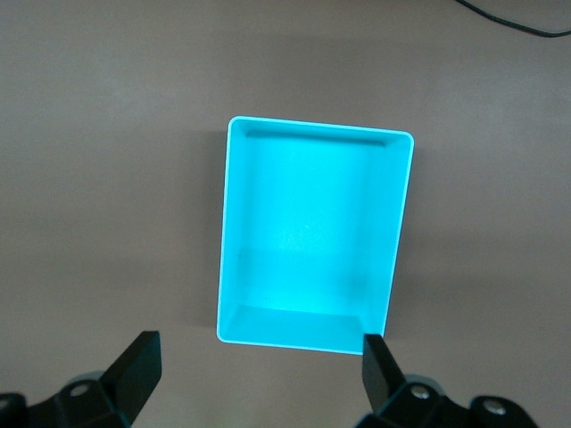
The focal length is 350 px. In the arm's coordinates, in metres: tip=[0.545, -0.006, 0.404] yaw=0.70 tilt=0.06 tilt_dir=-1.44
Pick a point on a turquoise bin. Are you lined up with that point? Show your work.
Turquoise bin: pixel (316, 191)
Where the gripper would land: (286, 212)
Offset right in the image ≈ 0.049 m
Offset up in the image ≈ 0.033 m
Image right, in the arm's axes = (cos(yaw), sin(yaw)) = (cos(0.70), sin(0.70)) = (0.765, 0.644)
Image up, in the arm's axes = (-sin(yaw), cos(yaw)) = (-0.644, 0.765)
Move = offset right × image right + offset up × image up = 0.049 × (0.765, 0.644) + 0.033 × (-0.644, 0.765) = (0.016, 0.057) m
Target = tip + move = (0.545, -0.006) + (0.016, 0.057) = (0.561, 0.051) m
Length of the move = √(0.016² + 0.057²) = 0.059 m
Lined up (within 0.02 m)? 0.059 ≥ 0.02, so no
